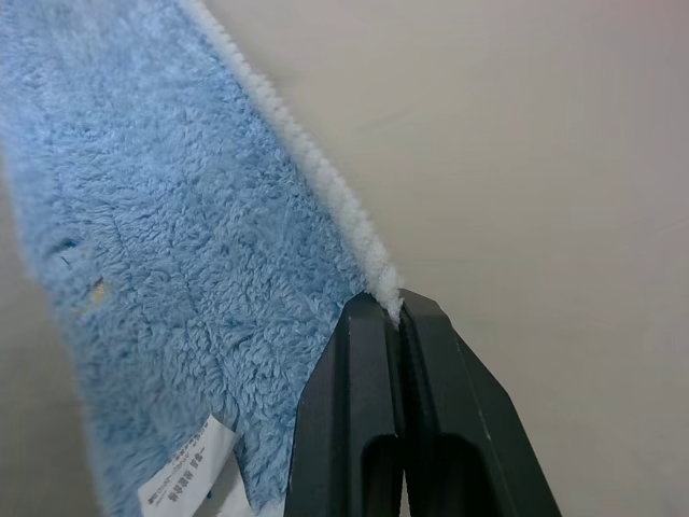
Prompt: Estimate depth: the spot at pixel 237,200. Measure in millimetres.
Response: 114 millimetres.

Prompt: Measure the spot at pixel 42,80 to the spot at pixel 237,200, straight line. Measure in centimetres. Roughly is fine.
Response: Somewhere around 9 centimetres.

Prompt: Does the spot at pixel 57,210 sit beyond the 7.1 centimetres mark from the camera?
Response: yes

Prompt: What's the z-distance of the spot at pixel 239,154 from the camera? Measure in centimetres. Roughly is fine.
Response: The spot at pixel 239,154 sits about 12 centimetres away.

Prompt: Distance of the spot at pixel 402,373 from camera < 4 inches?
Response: yes

